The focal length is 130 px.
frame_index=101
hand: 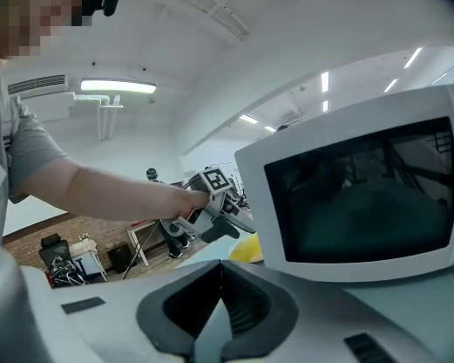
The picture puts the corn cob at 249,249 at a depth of 0.27 m.
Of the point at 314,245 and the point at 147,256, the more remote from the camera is the point at 147,256.
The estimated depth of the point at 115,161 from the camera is 2.31 m.
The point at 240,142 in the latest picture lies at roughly 5.78 m from the camera.
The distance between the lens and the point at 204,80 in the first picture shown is 2.42 m.
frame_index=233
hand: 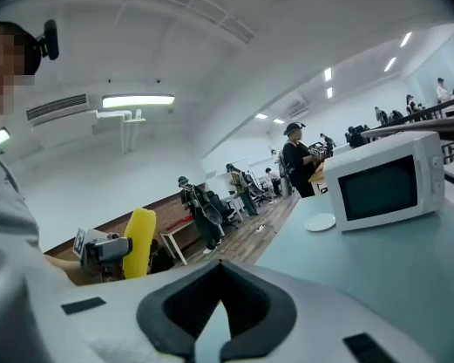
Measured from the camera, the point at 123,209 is 2.25 m away.
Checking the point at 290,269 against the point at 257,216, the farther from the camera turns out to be the point at 257,216.
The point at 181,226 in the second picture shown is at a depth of 2.32 m.
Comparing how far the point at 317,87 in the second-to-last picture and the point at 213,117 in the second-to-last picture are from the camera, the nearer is the point at 213,117 in the second-to-last picture.
